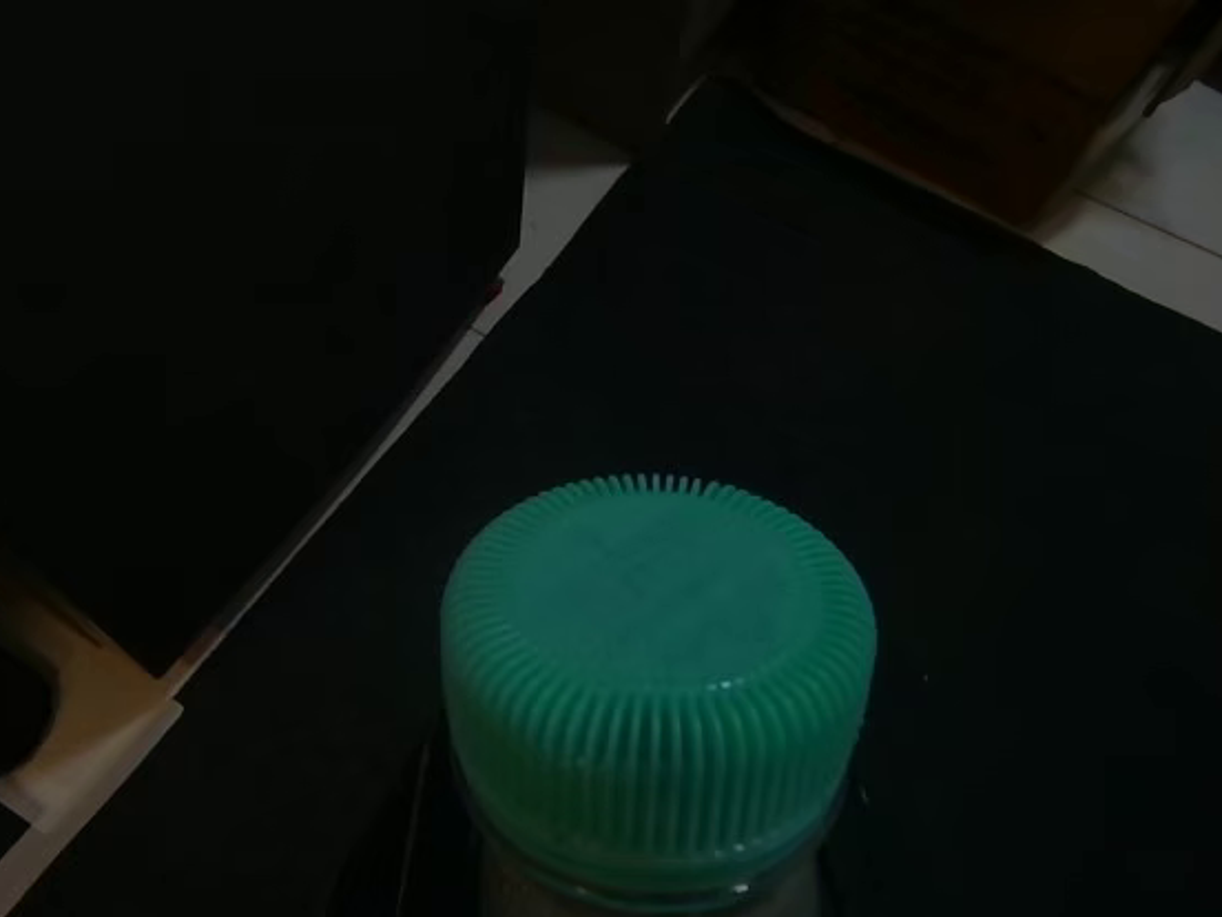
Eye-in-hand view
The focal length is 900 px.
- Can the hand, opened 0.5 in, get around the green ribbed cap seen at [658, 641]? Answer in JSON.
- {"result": false}
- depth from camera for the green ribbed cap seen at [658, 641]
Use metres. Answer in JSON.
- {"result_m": 0.065}
